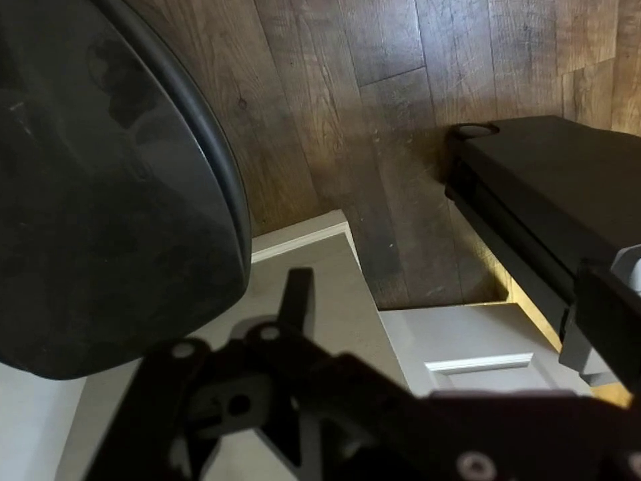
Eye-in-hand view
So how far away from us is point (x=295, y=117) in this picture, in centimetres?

About 108.8 cm from the camera.

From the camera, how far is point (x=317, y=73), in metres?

1.048 m.

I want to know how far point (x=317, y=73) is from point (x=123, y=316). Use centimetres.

Around 70.4 cm.

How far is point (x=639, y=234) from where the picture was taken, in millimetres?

Estimated at 621 mm.

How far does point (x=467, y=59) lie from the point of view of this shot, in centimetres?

108.7 cm, roughly.

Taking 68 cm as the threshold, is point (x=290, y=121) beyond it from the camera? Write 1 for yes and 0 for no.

1

